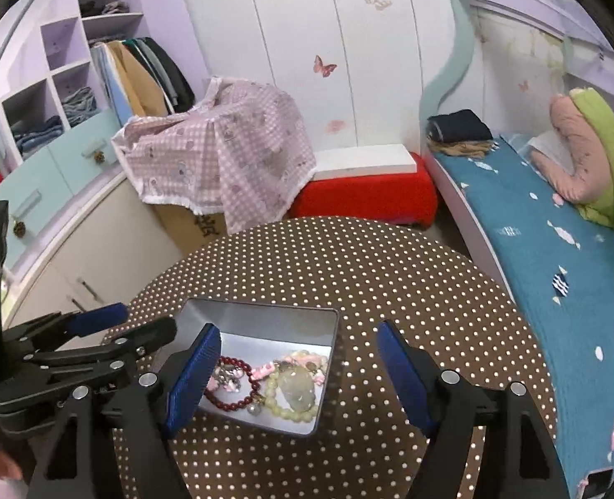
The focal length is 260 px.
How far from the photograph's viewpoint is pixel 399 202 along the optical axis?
4.059ft

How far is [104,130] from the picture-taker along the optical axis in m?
0.74

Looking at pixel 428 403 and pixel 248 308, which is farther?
pixel 248 308

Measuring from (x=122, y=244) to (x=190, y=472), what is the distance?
0.90 m

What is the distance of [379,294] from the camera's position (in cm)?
26.8

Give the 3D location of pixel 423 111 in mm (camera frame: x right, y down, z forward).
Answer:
(664, -787, 1197)

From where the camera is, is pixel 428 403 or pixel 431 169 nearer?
pixel 428 403

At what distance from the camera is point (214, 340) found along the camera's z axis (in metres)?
0.11

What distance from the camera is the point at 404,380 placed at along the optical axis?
0.08 m

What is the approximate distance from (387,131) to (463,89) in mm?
566

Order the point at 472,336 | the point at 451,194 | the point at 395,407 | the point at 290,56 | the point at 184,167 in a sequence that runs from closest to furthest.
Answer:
the point at 395,407
the point at 472,336
the point at 184,167
the point at 451,194
the point at 290,56

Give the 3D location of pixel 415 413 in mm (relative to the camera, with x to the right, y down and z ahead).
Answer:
(36, 53, 66)

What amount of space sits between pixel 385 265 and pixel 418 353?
0.721 ft

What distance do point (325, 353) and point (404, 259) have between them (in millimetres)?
151

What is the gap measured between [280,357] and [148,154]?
891 millimetres

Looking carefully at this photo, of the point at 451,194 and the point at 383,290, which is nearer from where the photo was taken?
the point at 383,290

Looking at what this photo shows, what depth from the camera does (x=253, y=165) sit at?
0.87 metres

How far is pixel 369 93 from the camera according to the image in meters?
1.21

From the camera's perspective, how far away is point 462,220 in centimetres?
90.0

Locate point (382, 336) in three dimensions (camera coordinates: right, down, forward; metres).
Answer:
(0.034, 0.038, 0.106)

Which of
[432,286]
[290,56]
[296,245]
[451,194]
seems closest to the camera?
[432,286]

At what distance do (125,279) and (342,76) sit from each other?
1423 millimetres

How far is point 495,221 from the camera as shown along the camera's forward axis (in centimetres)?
71.6
